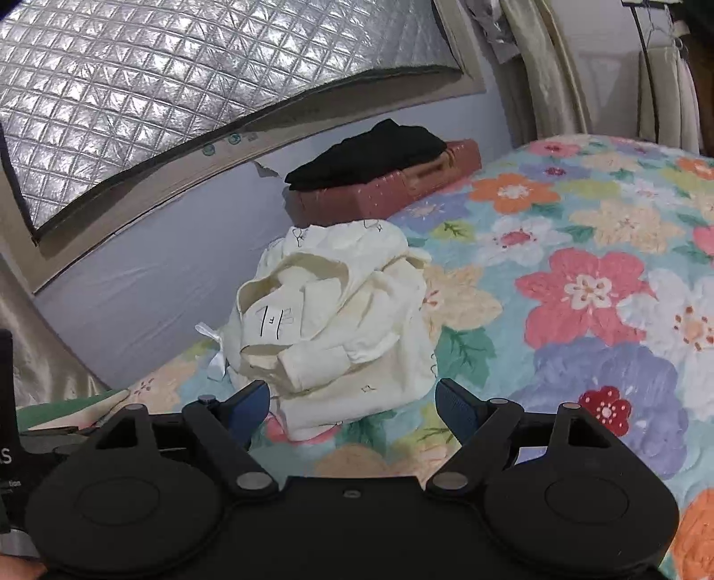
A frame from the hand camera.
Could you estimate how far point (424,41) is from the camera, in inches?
30.3 inches
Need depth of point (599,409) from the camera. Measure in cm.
17.6 centimetres
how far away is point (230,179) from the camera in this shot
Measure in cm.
72.1 centimetres
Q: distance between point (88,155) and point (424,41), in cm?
98.9 centimetres
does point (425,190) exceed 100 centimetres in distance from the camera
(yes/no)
No
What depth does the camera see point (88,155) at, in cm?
48.4 centimetres
